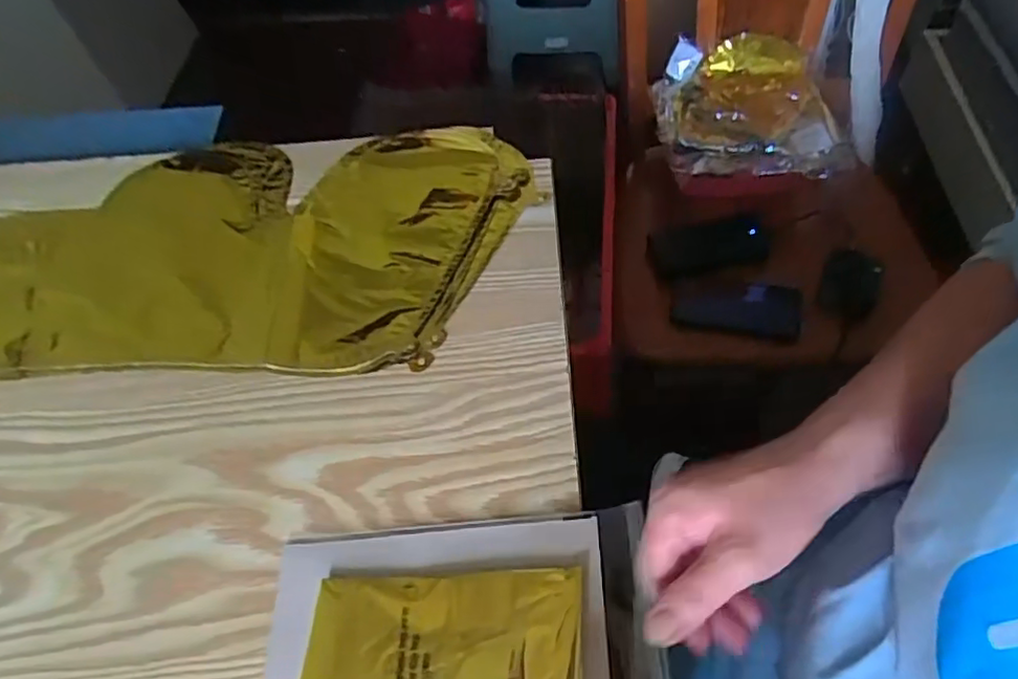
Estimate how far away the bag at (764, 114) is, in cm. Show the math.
Edges: (655, 117), (834, 119)
Real size: about 24.4 cm
Apparent size = sqrt((834 - 655)^2 + (119 - 117)^2) = 179 px
Focal length: about 640 px
Distance = focal length * real size / apparent size = 640 * 24.4 / 179 = 87.2 cm
